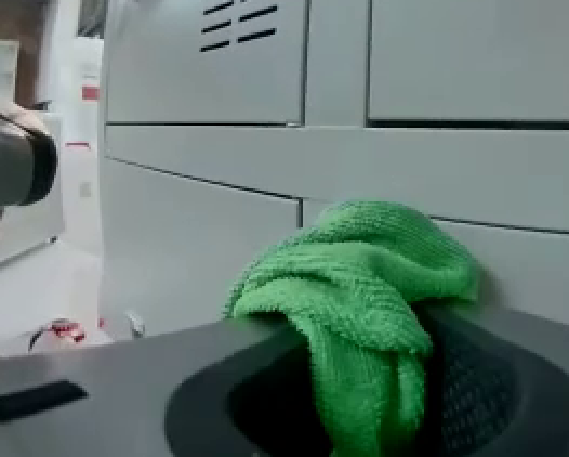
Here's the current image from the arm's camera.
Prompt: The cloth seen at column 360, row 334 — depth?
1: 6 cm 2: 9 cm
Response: 2: 9 cm

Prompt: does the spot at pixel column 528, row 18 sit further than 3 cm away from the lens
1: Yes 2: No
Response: 1: Yes

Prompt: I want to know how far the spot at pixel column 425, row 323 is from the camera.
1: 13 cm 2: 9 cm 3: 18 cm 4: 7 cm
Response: 2: 9 cm

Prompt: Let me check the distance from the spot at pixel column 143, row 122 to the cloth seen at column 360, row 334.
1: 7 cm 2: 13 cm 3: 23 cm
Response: 3: 23 cm

